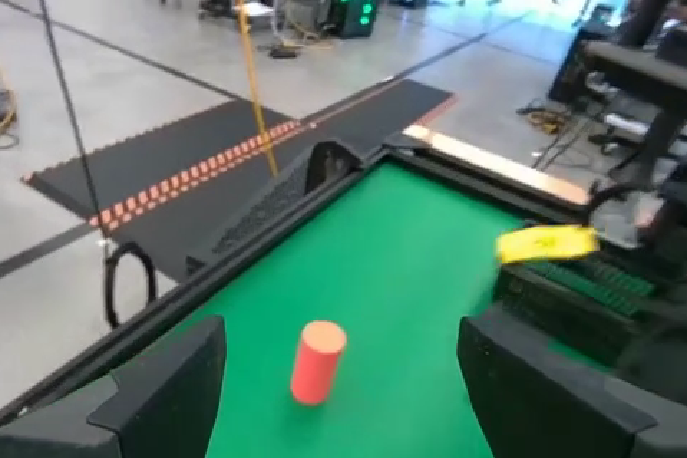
fingertips to the salmon-orange cylinder at 317,362, forward component along the gripper's pointing direction only? Give it in mm.

178 millimetres

wrist camera vertical offset from the tool axis to the salmon-orange cylinder at 317,362
Give it in mm.

117 millimetres down

